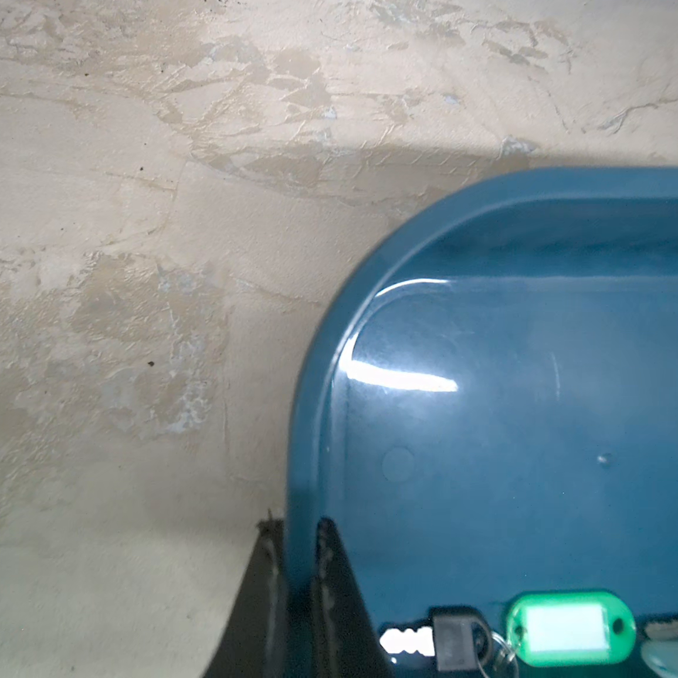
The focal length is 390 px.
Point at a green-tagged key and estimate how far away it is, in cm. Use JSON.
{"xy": [563, 627], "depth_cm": 13.6}
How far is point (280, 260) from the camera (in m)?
0.20
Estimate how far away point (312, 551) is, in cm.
7.8
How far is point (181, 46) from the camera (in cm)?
23.9
